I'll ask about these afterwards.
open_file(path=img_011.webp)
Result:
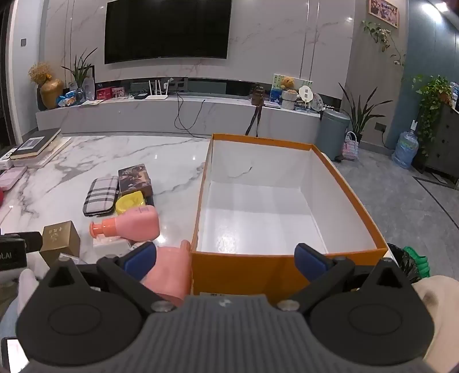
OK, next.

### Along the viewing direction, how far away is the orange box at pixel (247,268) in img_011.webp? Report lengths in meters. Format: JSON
{"value_m": 0.18}

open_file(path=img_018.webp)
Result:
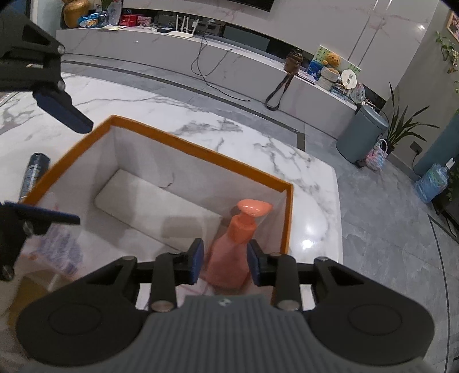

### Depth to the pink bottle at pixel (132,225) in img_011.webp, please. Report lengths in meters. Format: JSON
{"value_m": 0.27}

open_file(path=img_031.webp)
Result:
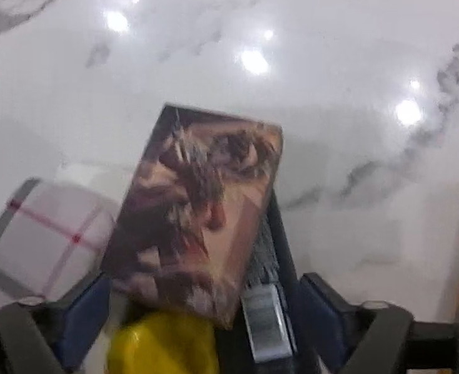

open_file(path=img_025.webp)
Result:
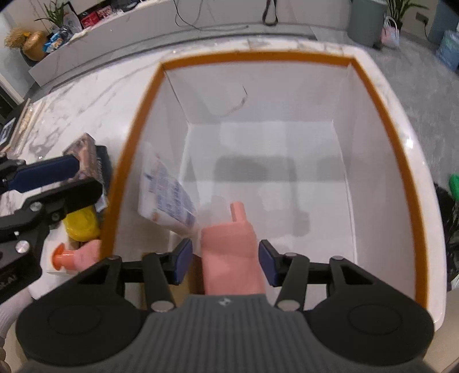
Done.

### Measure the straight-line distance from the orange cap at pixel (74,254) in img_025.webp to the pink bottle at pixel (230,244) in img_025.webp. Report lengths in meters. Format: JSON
{"value_m": 0.17}

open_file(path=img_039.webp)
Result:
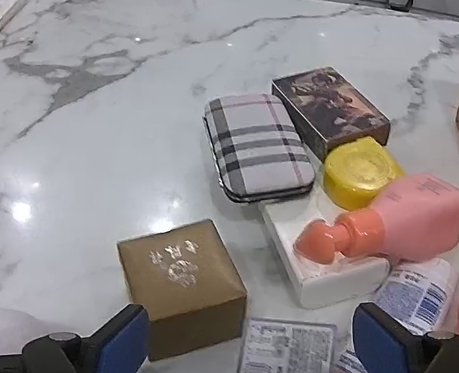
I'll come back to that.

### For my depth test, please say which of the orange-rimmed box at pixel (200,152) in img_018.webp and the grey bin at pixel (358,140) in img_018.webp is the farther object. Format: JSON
{"value": "grey bin"}

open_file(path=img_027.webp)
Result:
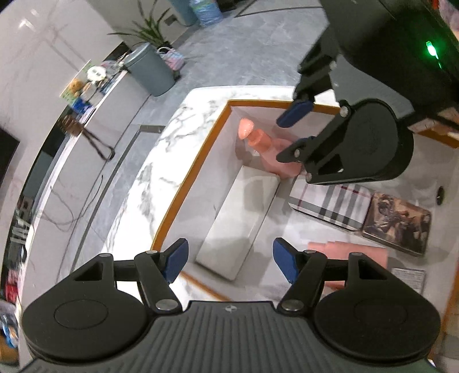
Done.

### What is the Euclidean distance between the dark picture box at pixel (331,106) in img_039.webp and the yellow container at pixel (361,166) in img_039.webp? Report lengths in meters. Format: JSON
{"value_m": 0.06}

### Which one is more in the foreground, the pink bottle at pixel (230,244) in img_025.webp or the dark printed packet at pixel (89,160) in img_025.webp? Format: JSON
{"value": "pink bottle"}

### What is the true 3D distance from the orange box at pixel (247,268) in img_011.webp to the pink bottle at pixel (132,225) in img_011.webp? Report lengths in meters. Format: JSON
{"value_m": 0.17}

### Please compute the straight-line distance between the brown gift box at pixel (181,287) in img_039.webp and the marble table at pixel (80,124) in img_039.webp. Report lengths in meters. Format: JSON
{"value_m": 0.24}

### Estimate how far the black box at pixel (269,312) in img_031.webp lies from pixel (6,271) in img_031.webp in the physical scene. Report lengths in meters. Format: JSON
{"value_m": 0.11}

